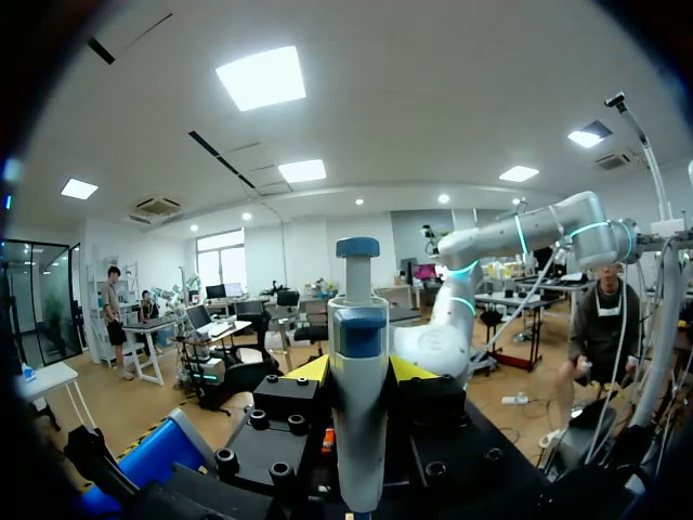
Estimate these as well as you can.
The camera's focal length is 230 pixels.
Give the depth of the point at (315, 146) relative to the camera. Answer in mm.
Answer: 2384 mm.
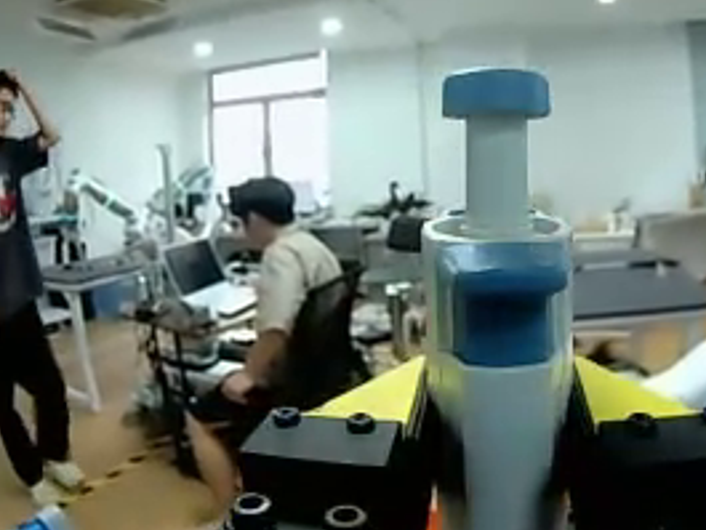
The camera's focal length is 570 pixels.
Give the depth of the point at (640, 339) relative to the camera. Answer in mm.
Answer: 3040 mm.
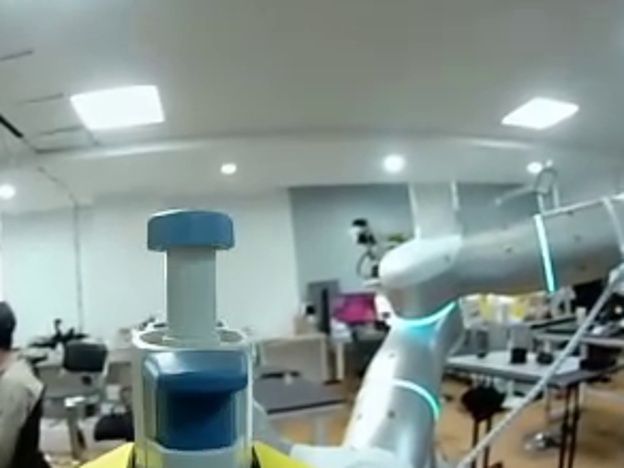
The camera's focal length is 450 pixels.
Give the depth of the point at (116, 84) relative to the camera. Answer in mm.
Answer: 2637 mm.
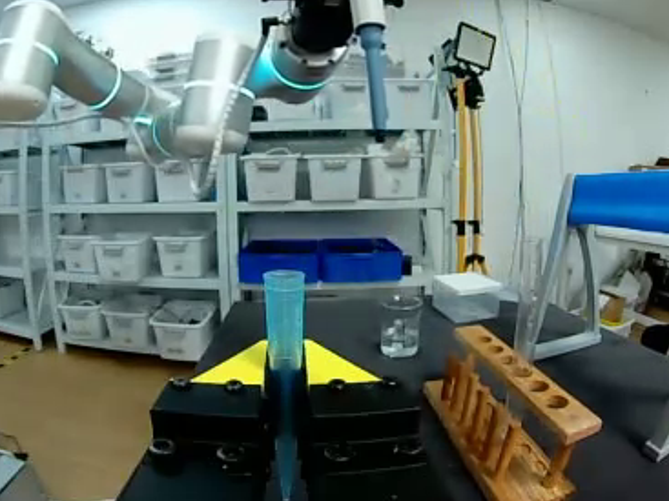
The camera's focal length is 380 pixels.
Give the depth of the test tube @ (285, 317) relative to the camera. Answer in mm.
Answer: 128 mm.
